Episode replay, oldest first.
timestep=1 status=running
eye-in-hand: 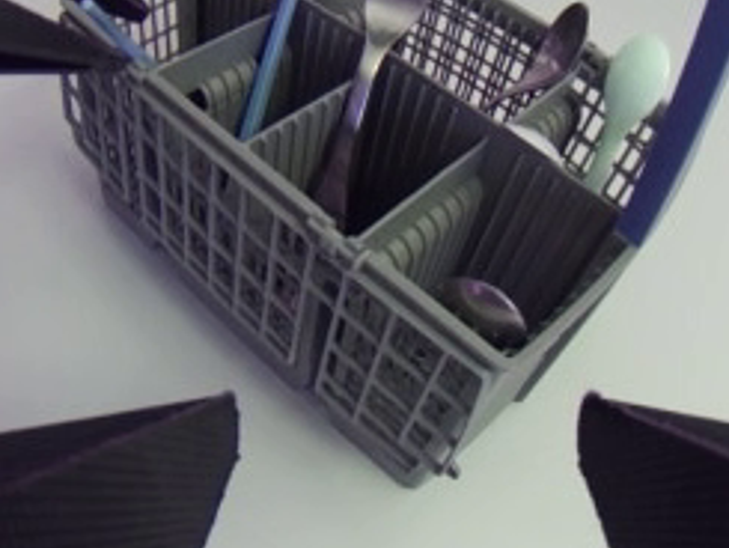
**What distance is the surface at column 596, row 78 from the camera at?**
Around 26.2 cm

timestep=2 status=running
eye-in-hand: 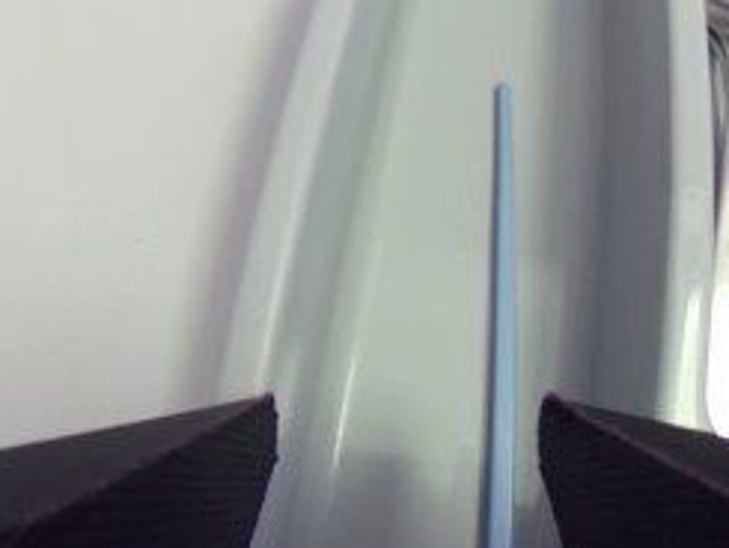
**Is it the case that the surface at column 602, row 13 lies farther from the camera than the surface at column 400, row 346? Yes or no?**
Yes

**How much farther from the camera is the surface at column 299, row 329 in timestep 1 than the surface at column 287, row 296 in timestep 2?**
9.6 cm

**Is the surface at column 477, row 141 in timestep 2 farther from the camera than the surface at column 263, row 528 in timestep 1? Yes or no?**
No

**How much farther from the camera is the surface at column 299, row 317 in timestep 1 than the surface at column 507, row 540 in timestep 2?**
6.9 cm

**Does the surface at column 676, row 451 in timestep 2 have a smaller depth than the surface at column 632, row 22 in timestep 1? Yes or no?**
Yes

